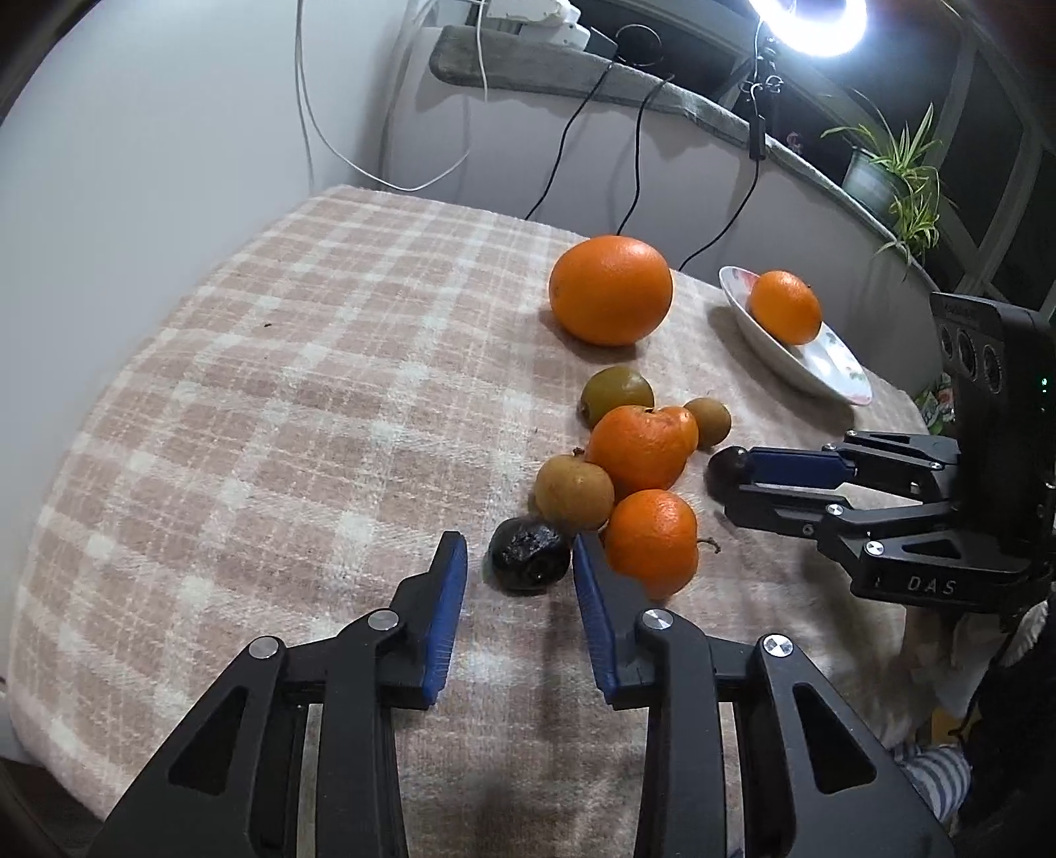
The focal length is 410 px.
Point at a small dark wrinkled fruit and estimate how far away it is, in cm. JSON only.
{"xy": [529, 552], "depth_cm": 11.6}
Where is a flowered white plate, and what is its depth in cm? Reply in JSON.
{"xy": [823, 367], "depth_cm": 30.3}
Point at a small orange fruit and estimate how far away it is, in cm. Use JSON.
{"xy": [651, 534], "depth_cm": 11.7}
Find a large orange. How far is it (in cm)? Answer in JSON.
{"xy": [610, 284], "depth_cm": 19.1}
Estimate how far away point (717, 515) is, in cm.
16.4
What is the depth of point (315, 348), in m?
0.167
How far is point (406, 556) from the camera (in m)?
0.121
